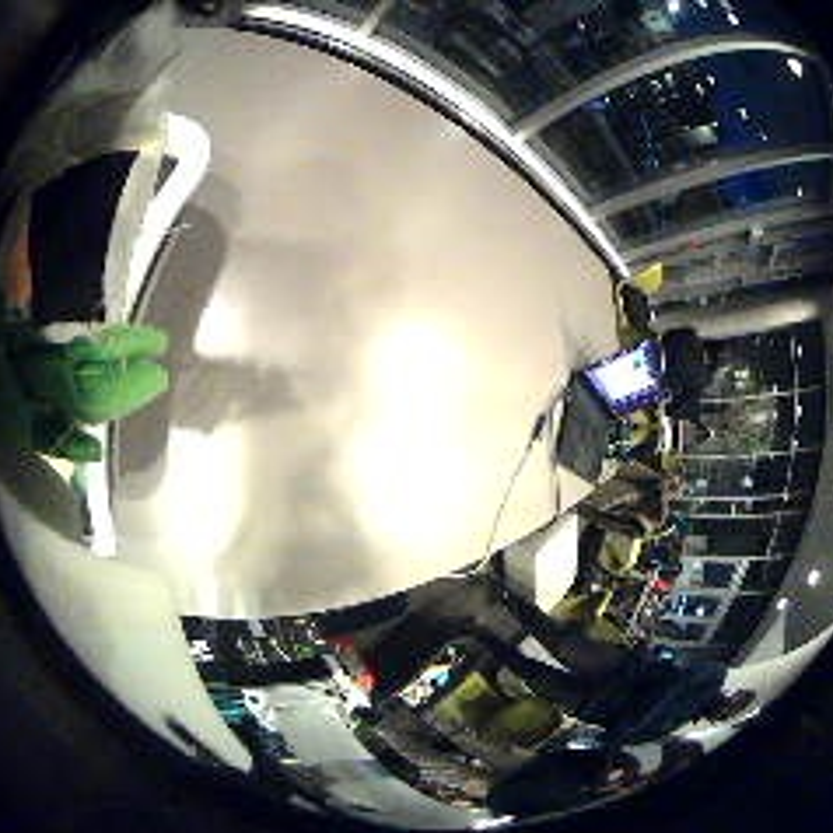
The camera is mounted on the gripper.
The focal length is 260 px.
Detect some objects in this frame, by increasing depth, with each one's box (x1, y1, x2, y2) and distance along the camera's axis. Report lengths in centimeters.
1. yellow chair: [630, 262, 665, 298], 190.1 cm
2. black office chair: [616, 284, 654, 336], 194.8 cm
3. yellow chair: [598, 532, 644, 578], 211.6 cm
4. yellow chair: [626, 410, 662, 448], 302.4 cm

